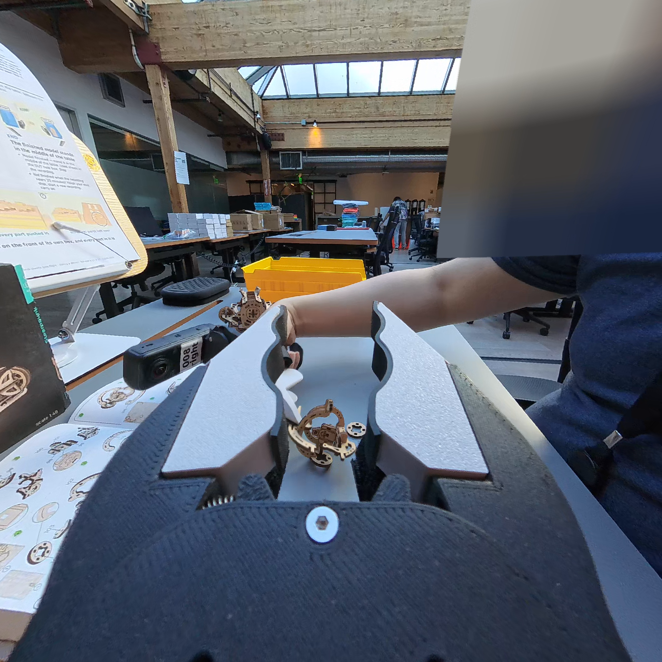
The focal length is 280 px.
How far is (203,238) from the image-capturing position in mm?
2954

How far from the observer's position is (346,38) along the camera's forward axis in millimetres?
3427

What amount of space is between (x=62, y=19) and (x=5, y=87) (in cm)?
580.6

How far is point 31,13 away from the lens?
11.006 ft

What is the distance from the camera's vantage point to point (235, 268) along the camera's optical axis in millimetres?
3950

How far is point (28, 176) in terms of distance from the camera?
358mm

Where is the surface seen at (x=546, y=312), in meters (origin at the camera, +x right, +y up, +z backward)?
(2.286, 0.192, -2.948)

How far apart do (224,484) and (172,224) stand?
3732 millimetres

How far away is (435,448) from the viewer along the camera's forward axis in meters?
0.067

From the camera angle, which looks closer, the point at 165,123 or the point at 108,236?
the point at 108,236

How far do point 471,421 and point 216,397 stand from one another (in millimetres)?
71

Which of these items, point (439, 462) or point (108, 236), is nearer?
point (439, 462)

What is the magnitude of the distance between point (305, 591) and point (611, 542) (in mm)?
285

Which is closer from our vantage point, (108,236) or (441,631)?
(441,631)

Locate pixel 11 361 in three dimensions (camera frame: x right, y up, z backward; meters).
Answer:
(-0.308, -0.030, -0.268)

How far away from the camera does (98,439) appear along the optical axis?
0.270 meters

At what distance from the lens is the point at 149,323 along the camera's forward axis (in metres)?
0.587

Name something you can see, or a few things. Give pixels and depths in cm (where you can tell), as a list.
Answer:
- grey table (333, 361): 44.7 cm
- yellow bin (304, 276): 63.5 cm
- open instruction booklet (53, 483): 23.1 cm
- larger part-built wooden model (247, 311): 49.1 cm
- small wooden ring (355, 429)
